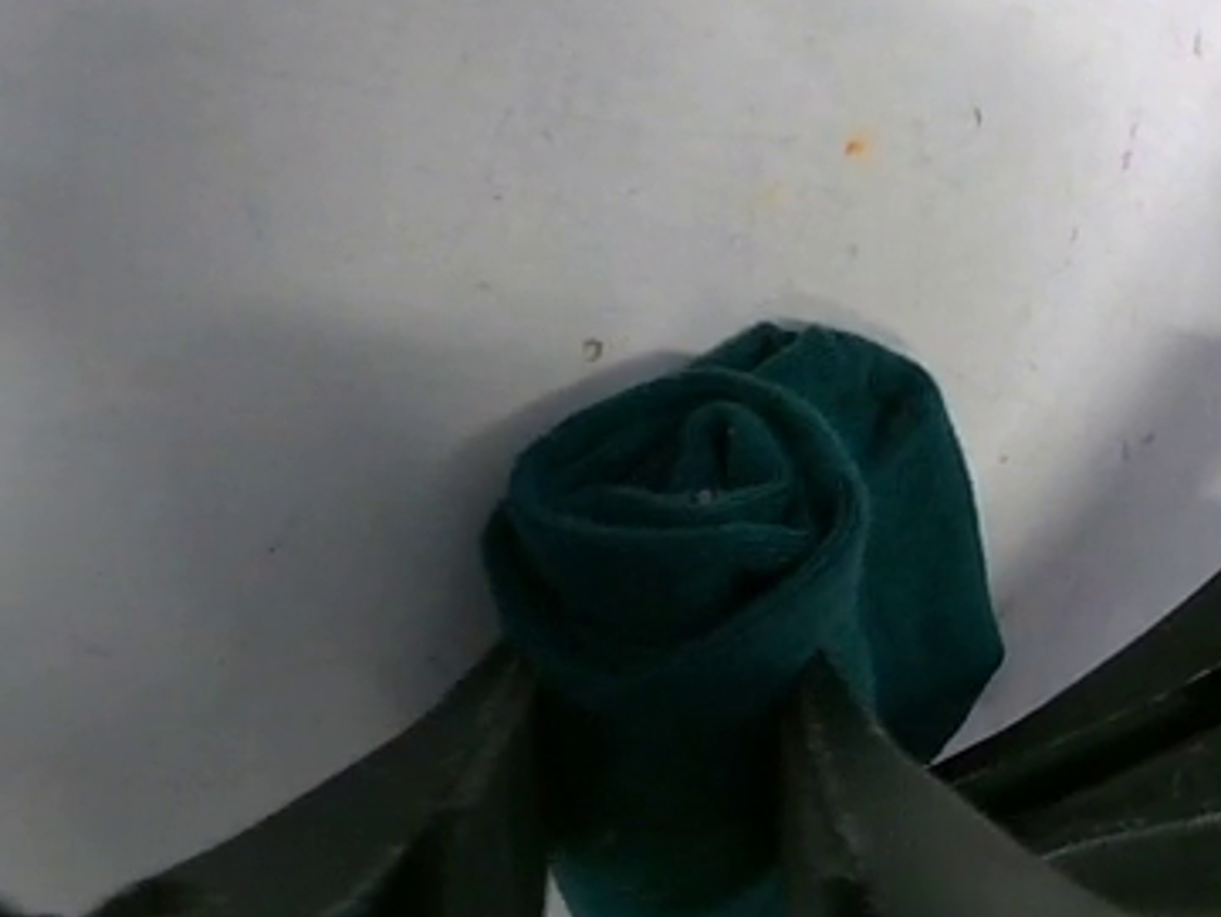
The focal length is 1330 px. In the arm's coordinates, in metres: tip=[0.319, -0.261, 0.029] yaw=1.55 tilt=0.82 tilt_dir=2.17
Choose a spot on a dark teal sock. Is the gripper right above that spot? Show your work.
Dark teal sock: pixel (745, 519)
Where the gripper would land: (669, 660)
Error right in the picture: about 0.005 m
Error up in the picture: about 0.019 m
Picture right, in the arm's axes = (cos(yaw), sin(yaw)) = (cos(1.55), sin(1.55)) = (0.021, 1.000)
Picture up, in the arm's axes = (-sin(yaw), cos(yaw)) = (-1.000, 0.021)
Move = error right * picture right + error up * picture up = 0.005 * (0.021, 1.000) + 0.019 * (-1.000, 0.021) = (-0.019, 0.005) m
Target = tip + move = (0.319, -0.261) + (-0.019, 0.005) = (0.300, -0.256) m
Length of the move = sqrt((-0.019)^2 + 0.005^2) = 0.01965 m
Lined up (within 0.02 m)? 0.01965 < 0.02, so yes
